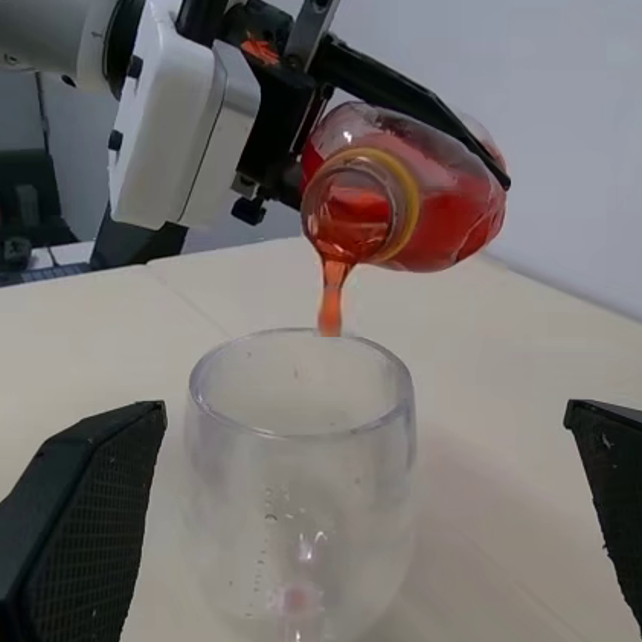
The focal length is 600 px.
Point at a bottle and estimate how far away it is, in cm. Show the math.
Location: (398, 197)
Edges: (327, 117), (418, 270)
Apparent size = sqrt((418 - 327)^2 + (270 - 117)^2) = 178 px
Real size ≈ 5.8 cm
Distance from the camera = focal length * real size / apparent size = 600 * 5.8 / 178 = 19.6 cm
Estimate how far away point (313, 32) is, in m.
0.182
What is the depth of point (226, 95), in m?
0.144
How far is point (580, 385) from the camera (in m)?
0.512
